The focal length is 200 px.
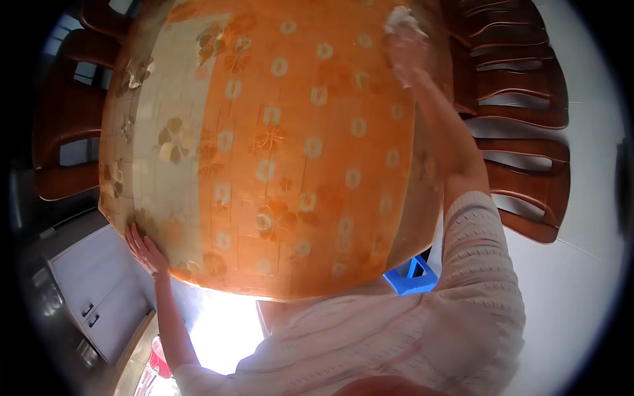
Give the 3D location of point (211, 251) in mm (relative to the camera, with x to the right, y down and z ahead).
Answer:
(-220, 121, 352)

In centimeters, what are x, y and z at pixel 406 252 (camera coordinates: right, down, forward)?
(19.6, 14.0, 42.2)

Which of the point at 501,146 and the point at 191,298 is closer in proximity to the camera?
the point at 501,146

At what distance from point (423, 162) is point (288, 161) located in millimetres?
273

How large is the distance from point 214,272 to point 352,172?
13.80 inches

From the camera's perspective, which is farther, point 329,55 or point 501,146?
point 501,146

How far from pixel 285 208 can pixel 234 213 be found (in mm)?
96

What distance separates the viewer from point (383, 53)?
0.340m

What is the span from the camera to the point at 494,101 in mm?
701

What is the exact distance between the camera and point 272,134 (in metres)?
0.338

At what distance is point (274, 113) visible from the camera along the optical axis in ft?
1.088

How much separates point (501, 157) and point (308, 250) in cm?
97.8

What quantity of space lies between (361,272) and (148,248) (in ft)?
1.578

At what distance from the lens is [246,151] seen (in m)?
0.332

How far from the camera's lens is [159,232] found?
324 millimetres

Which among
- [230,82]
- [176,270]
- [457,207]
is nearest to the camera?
[457,207]

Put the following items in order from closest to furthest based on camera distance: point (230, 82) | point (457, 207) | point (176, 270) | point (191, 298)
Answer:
point (457, 207) < point (230, 82) < point (176, 270) < point (191, 298)

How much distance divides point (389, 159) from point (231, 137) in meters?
0.296

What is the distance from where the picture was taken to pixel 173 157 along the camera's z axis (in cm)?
30.9

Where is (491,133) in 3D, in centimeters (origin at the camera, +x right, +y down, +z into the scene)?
(83.9, -28.4, 71.3)

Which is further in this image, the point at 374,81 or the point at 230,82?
the point at 374,81

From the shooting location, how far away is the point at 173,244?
33.2 cm

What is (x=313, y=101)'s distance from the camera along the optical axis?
34.1 cm
